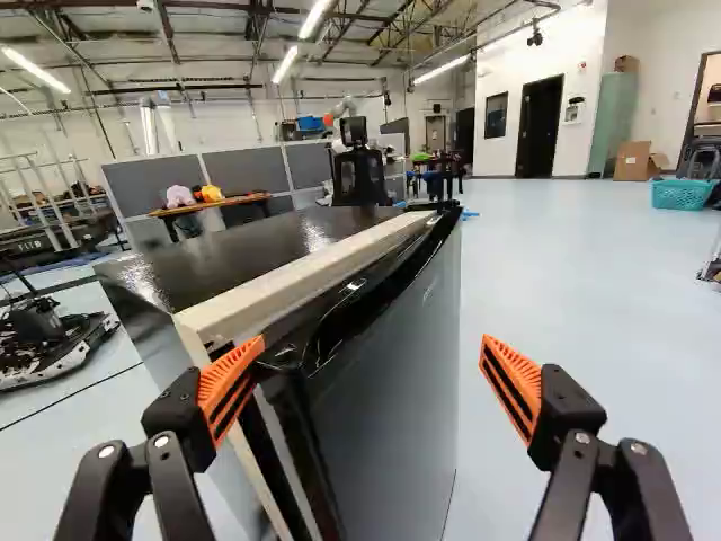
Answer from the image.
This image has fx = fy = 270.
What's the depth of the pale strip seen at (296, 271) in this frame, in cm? 27.4 centimetres or so.
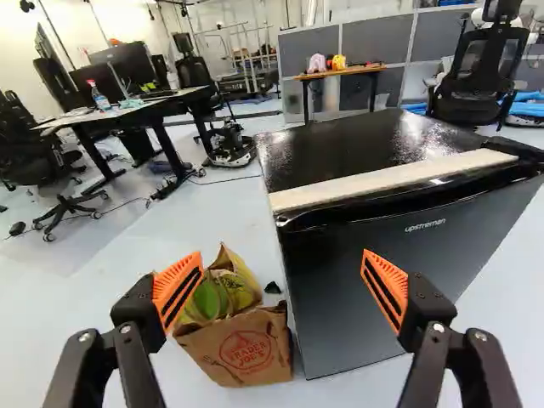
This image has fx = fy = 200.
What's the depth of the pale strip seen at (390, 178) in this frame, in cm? 32.4 centimetres or so.
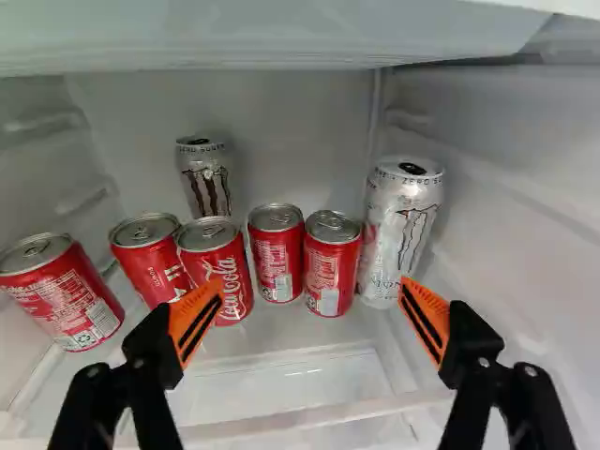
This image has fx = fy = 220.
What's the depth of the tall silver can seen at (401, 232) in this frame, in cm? 19.4 centimetres or so.
